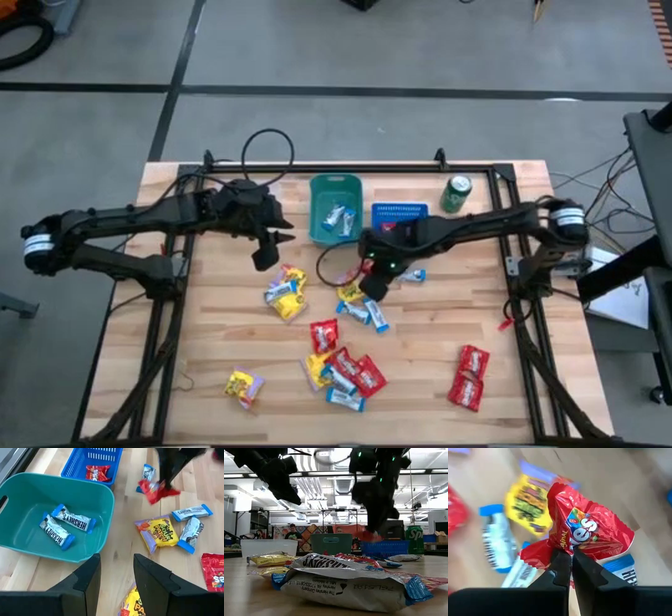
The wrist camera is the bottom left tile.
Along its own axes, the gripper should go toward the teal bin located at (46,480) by 12 cm left and 5 cm up.
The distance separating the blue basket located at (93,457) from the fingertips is 38 cm.
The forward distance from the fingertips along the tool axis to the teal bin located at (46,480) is 21 cm.
